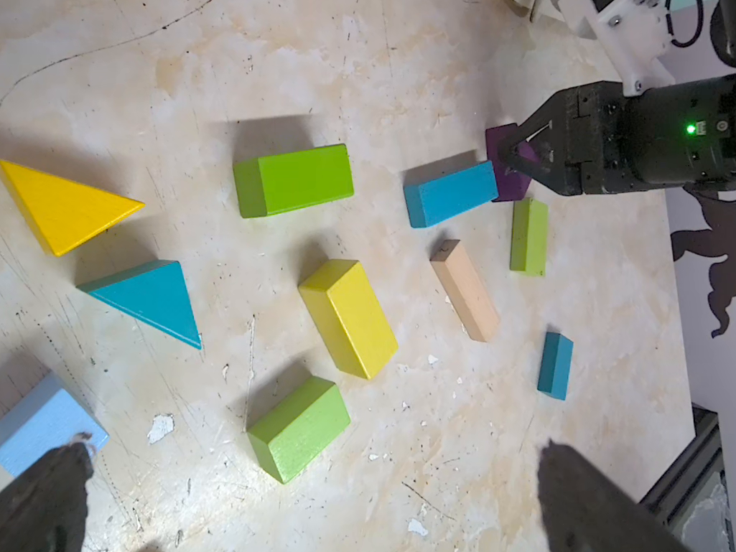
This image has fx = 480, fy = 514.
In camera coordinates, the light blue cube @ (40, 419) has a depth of 17.6 cm.
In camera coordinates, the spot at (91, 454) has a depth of 19.1 cm.
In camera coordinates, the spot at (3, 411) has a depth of 19.1 cm.
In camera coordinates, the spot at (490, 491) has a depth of 42.2 cm.
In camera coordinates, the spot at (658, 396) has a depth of 64.6 cm.
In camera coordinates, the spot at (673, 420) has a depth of 67.7 cm.
